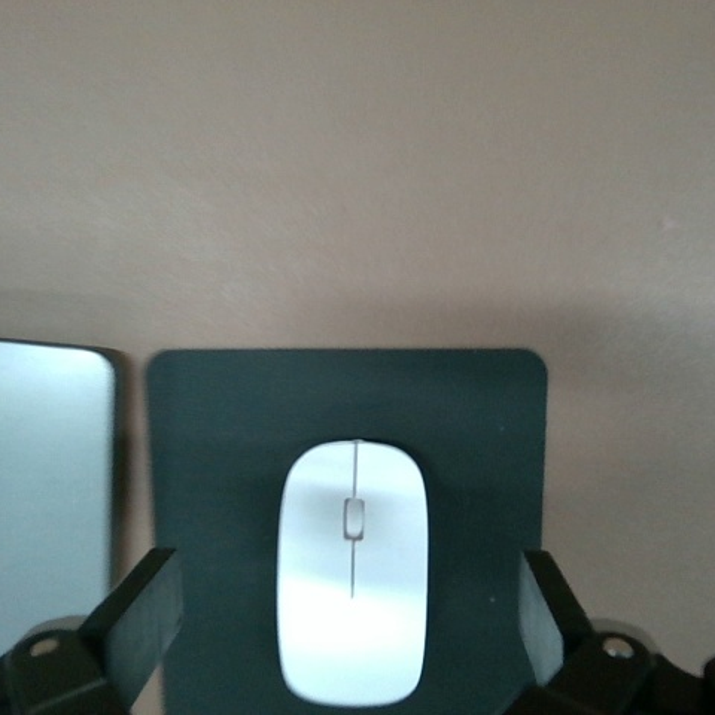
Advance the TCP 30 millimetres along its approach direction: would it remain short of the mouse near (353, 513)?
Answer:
yes
